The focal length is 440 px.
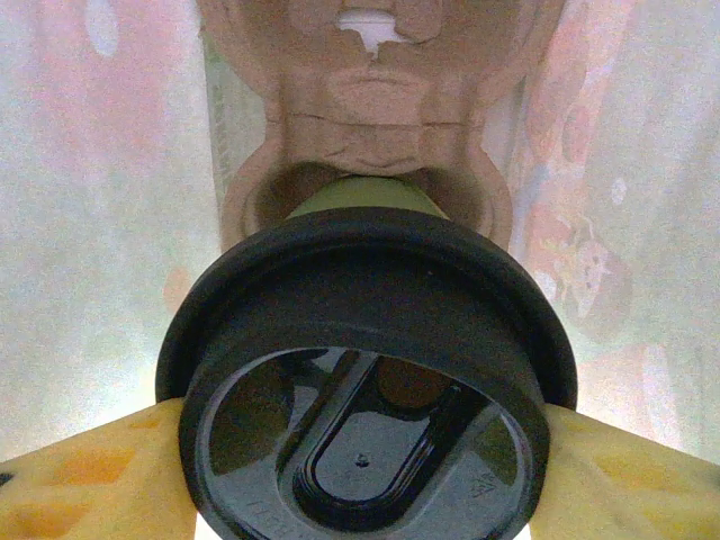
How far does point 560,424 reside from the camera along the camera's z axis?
0.266ft

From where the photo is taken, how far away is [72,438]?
0.243 feet

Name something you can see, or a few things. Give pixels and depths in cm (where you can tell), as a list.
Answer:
- brown pulp cup carrier (366,101)
- round black lid (366,383): 8.0 cm

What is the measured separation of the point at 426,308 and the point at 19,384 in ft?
0.935

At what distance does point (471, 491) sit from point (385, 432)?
2.0 centimetres

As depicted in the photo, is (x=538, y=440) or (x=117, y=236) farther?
(x=117, y=236)

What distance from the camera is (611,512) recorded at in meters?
0.061

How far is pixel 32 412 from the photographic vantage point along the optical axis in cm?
26.7

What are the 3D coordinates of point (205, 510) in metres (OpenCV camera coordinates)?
(-0.030, 0.047, 0.086)

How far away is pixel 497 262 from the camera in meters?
0.084

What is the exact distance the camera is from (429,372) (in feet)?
0.258

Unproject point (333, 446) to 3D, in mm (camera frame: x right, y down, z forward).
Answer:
(-5, 34, 85)

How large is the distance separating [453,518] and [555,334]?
0.137 ft

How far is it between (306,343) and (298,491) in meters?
0.038

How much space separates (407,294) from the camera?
77mm

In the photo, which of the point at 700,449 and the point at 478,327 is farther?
the point at 700,449

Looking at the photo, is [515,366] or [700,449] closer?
[515,366]

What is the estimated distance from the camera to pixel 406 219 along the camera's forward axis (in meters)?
0.082
